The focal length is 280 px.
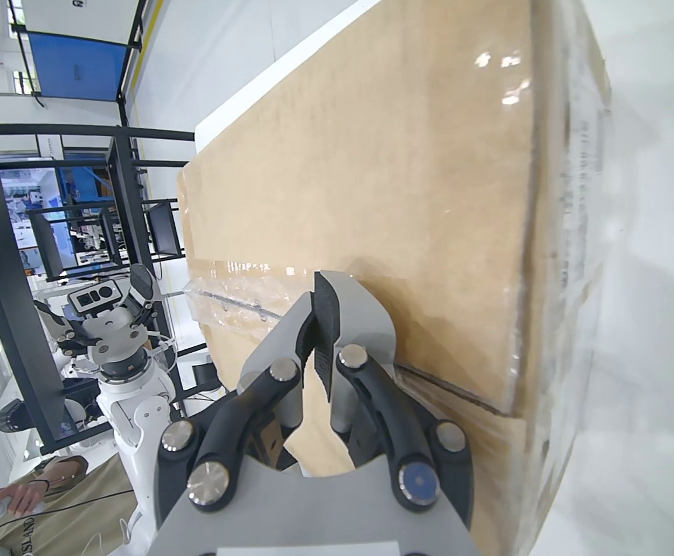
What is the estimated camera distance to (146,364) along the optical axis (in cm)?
40.5

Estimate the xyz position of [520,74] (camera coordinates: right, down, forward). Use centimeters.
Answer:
(5.2, -5.7, 7.7)

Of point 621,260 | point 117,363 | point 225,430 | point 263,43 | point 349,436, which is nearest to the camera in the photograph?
point 225,430

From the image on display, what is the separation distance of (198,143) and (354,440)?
75.0 cm

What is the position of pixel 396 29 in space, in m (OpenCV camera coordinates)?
(0.021, -0.086, 0.095)

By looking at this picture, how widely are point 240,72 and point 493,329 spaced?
6.086ft

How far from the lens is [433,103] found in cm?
9.5

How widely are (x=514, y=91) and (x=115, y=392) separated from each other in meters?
0.528

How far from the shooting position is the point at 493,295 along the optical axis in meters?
0.096

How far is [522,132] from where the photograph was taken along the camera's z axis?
0.080 metres

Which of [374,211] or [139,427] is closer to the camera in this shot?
[374,211]

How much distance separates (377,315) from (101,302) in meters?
0.485

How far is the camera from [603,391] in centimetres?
19.4

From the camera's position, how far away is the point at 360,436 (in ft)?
0.270

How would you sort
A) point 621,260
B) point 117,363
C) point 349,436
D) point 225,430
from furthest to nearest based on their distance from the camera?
point 117,363
point 621,260
point 349,436
point 225,430

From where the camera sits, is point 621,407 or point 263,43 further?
point 263,43

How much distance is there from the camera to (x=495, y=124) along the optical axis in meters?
0.084

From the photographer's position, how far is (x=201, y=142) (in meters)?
0.637

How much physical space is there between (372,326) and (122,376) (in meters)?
0.441

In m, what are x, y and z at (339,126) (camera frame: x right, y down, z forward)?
(0.000, -0.069, 0.129)

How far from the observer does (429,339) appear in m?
0.102

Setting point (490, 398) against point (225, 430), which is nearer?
point (225, 430)

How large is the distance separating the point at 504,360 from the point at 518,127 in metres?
0.074
